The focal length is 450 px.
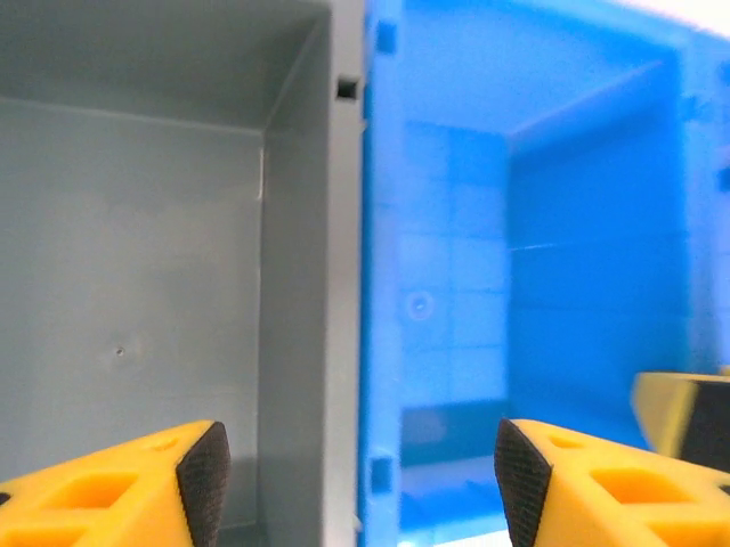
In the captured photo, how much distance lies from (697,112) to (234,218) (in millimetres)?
215

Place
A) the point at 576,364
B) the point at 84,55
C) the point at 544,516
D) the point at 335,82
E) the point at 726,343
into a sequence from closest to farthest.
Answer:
the point at 544,516 → the point at 335,82 → the point at 84,55 → the point at 726,343 → the point at 576,364

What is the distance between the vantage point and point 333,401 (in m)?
0.122

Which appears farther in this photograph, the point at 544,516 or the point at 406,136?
the point at 406,136

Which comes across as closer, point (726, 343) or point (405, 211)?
point (726, 343)

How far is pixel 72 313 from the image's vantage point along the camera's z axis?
0.199 m

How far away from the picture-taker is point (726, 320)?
19.0 centimetres

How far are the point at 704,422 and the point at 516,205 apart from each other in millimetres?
156

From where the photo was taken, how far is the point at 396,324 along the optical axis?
0.133 m

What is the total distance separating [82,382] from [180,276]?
6.3 cm

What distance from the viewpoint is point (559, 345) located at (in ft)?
0.819

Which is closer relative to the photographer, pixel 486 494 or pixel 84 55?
pixel 84 55

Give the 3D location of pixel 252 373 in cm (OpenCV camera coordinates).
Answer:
(-5.4, 5.0, 22.6)

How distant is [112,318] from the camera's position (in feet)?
0.671

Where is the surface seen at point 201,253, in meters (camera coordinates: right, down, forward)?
(-0.077, -0.011, 0.219)

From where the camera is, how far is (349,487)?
12.3cm

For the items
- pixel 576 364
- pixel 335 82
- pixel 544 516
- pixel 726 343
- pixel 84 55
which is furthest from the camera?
pixel 576 364

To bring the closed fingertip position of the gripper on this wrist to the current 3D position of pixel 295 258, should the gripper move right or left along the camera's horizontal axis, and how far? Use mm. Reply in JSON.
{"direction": "left", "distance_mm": 23}

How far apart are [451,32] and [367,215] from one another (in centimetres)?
10.0

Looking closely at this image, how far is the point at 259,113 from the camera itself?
0.670ft

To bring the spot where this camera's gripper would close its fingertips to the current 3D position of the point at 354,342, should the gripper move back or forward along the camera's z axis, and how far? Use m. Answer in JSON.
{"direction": "forward", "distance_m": 0.032}

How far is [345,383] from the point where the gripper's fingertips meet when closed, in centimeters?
3.1

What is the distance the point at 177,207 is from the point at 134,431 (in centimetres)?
10.7

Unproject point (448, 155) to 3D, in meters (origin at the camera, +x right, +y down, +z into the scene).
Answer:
(0.054, -0.071, 0.265)

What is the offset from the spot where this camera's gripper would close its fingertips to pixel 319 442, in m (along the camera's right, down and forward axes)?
(-0.012, 0.012, 0.032)

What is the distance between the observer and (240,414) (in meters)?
0.224

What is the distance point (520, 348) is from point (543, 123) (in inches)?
5.32
